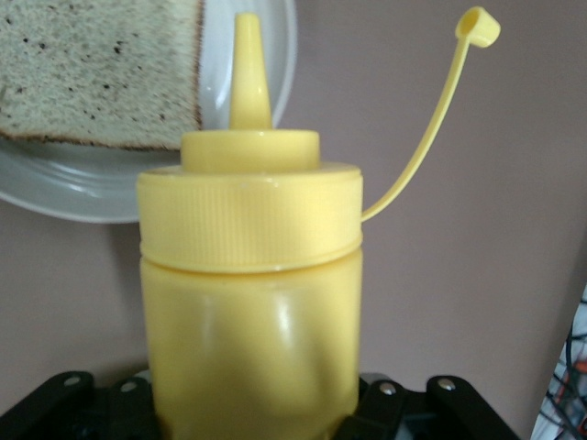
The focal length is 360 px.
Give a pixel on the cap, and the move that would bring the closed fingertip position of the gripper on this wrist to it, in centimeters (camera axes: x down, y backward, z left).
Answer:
(479, 27), offset (-13.3, 3.2, -8.0)

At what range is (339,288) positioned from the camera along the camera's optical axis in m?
0.089

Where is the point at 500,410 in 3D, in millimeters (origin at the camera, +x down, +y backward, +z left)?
(257, -478, -278)

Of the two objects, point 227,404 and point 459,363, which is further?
point 459,363

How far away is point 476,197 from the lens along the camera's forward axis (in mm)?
326

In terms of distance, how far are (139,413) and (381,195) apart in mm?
239

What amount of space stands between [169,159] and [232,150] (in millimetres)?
163

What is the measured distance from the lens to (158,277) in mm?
76

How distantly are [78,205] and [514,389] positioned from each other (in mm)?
547

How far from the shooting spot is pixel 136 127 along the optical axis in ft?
0.667

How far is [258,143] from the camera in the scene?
0.076m

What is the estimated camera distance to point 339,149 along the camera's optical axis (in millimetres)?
266

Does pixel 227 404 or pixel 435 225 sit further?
pixel 435 225

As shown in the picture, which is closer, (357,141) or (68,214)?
(68,214)

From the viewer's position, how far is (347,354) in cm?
9.4

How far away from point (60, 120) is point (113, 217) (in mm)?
59

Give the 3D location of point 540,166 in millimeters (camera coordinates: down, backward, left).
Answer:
(-53, -337, -235)

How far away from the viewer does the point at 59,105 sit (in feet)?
0.620
